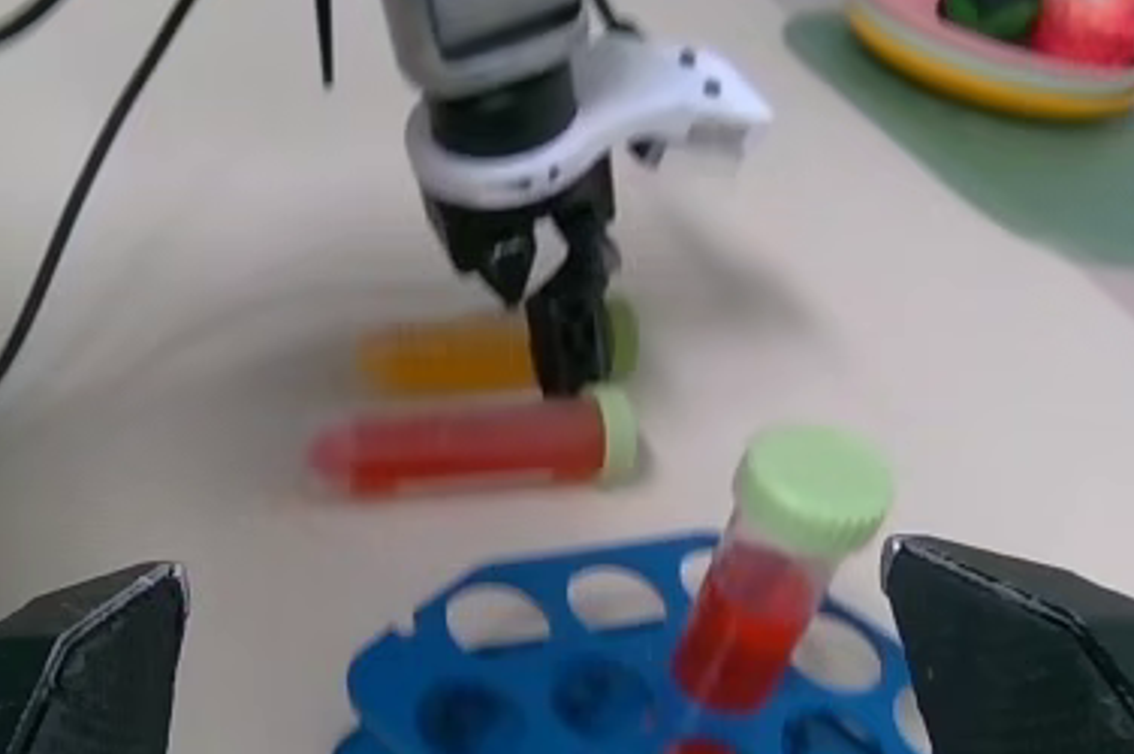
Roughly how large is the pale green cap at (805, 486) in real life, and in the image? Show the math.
True span ≈ 3.1 cm
Endpoints: (745, 456), (880, 523)
Span in the image = √((880 - 745)² + (523 - 456)²) = 151 px
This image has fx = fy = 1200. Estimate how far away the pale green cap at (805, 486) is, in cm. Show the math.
Distance = focal length × true span / span in the image = 1200 × 3.1 / 151 = 24.6 cm
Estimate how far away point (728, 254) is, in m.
0.544
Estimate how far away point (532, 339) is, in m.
0.423
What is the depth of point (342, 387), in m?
0.435
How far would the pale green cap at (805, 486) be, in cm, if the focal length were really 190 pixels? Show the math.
Distance = focal length × true span / span in the image = 190 × 3.1 / 151 = 3.9 cm
